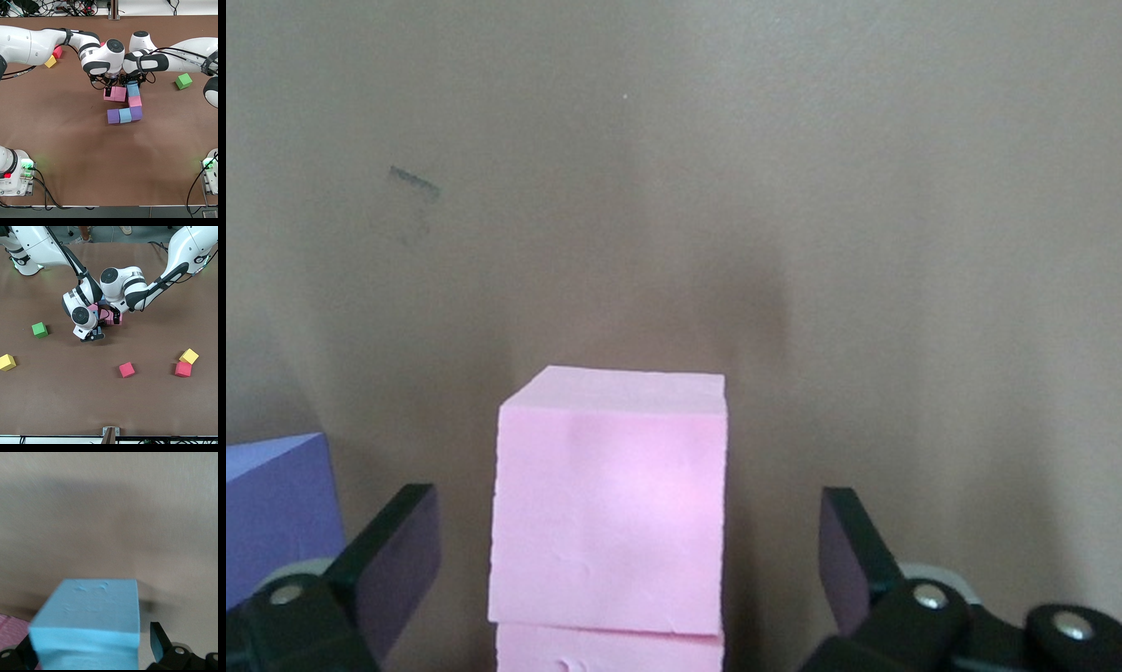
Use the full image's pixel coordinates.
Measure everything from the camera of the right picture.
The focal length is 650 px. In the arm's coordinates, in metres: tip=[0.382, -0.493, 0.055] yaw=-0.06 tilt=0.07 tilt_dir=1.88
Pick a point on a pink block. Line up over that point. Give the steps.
Pink block: pixel (610, 516)
Going straight down, the gripper lands at: (631, 516)
Gap right in the picture ≈ -0.006 m
Gap up in the picture ≈ 0.001 m
Picture right, in the arm's axes = (cos(yaw), sin(yaw)) = (cos(-0.06), sin(-0.06)) = (0.998, -0.060)
Picture up, in the arm's axes = (-sin(yaw), cos(yaw)) = (0.060, 0.998)
Move = gap right * picture right + gap up * picture up = -0.006 * (0.998, -0.060) + 0.001 * (0.060, 0.998) = (-0.006, 0.001) m
Goal = tip + move = (0.382, -0.493) + (-0.006, 0.001) = (0.376, -0.492) m
Length of the move = sqrt((-0.006)^2 + 0.001^2) = 0.006 m
Lined up to begin with (within 0.02 m)? 0.006 < 0.02, so yes
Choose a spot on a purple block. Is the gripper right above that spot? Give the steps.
Purple block: pixel (231, 523)
Going straight down, the gripper lands at: (631, 516)
Gap right in the picture ≈ -0.116 m
Gap up in the picture ≈ -0.005 m
Picture right, in the arm's axes = (cos(yaw), sin(yaw)) = (cos(-0.06), sin(-0.06)) = (0.998, -0.060)
Picture up, in the arm's axes = (-sin(yaw), cos(yaw)) = (0.060, 0.998)
Move = gap right * picture right + gap up * picture up = -0.116 * (0.998, -0.060) + (-0.005) * (0.060, 0.998) = (-0.116, 0.002) m
Goal = tip + move = (0.382, -0.493) + (-0.116, 0.002) = (0.266, -0.491) m
Length of the move = sqrt((-0.116)^2 + 0.002^2) = 0.116 m
Lined up (within 0.02 m)? 0.116 >= 0.02, so no
